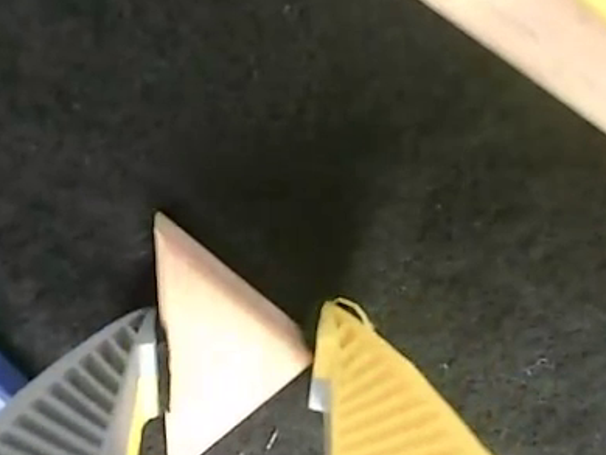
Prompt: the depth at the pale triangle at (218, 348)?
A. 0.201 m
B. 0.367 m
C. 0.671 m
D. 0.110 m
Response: D.

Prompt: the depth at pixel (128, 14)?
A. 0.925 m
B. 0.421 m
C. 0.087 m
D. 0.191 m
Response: C.

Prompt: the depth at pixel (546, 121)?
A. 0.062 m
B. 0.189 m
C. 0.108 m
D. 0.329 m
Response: C.

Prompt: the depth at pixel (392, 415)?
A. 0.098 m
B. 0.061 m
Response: A.

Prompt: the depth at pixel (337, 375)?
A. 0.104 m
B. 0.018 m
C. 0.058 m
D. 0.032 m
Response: A.

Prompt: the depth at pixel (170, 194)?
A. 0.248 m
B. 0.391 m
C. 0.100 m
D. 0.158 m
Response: C.

